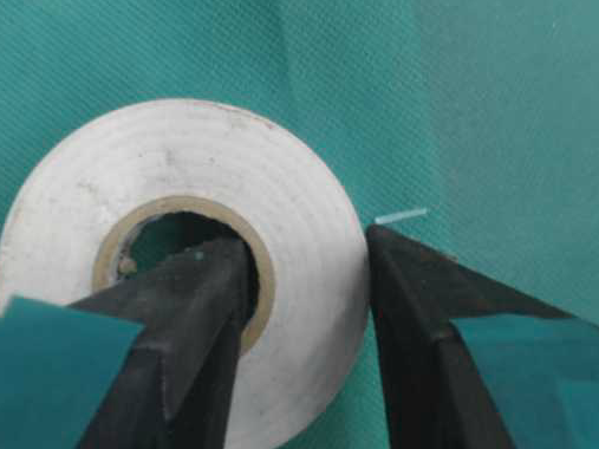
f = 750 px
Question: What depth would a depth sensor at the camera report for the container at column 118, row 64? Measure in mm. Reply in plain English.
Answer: I can't see the container here.

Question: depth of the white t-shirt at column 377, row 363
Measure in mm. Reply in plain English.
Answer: I'd need a view that shows the white t-shirt, and this one doesn't.

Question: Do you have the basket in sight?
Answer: No.

